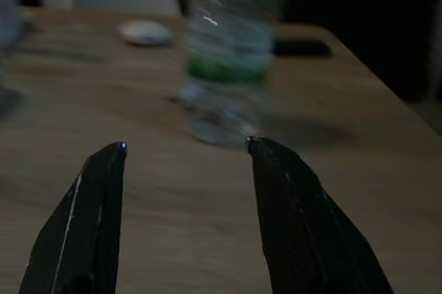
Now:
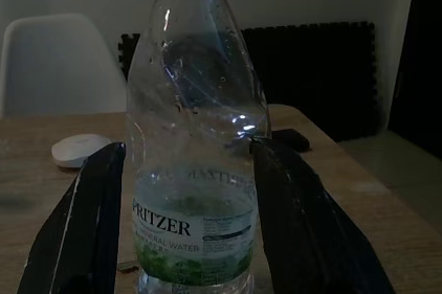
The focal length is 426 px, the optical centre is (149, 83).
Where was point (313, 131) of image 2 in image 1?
[340, 48]
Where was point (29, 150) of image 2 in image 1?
[103, 31]
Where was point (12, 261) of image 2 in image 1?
[94, 87]
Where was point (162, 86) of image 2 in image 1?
out of view
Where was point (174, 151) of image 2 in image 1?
out of view
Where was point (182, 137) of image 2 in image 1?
out of view
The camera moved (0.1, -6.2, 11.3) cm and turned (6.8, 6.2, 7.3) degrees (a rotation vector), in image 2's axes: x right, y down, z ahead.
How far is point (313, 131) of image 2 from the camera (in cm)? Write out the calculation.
In image 1: (340, 48)
Lens distortion: small
With the camera's turn undone = (340, 48) rotated by (-6.8, -6.2, -7.3) degrees = (284, 79)
Disparity in y = 79 − 131 = -52 px
Pixels from centre = 79 − 83 = -4 px
Depth = (focal length × move down − pixels from centre × move ahead) / disparity = (426 × (-6.2) − (-4) × 11.3) / (-52) = (-2641.2 − (-45.2)) / (-52) = -2596 / (-52) = 49.9 cm
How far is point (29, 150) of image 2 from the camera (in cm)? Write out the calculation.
In image 1: (103, 31)
Lens distortion: small
With the camera's turn undone = (103, 31) rotated by (-6.8, -6.2, -7.3) degrees = (53, 91)
Disparity in y = 91 − 150 = -59 px
Pixels from centre = 91 − 83 = 8 px
Depth = (focal length × move down − pixels from centre × move ahead) / disparity = (426 × (-6.2) − 8 × 11.3) / (-59) = (-2641.2 − 90.4) / (-59) = -2731.6 / (-59) = 46.3 cm
